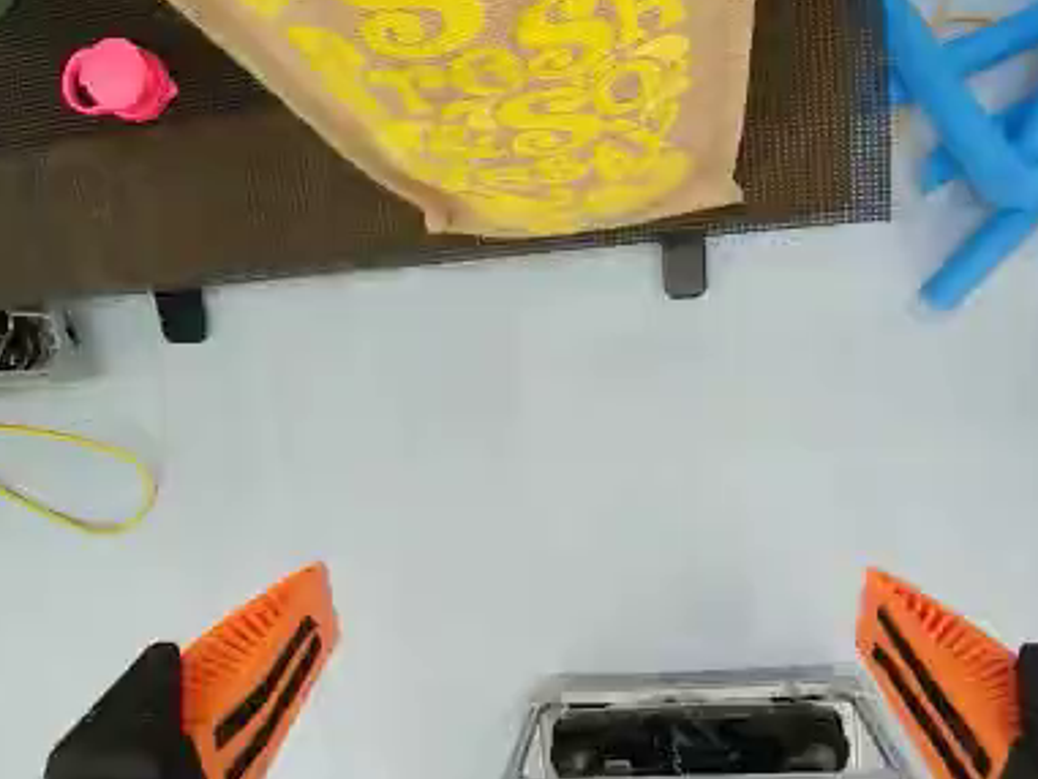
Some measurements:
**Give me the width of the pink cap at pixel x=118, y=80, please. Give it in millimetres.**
about 53 millimetres

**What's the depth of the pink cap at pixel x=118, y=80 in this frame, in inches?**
about 17.3 inches

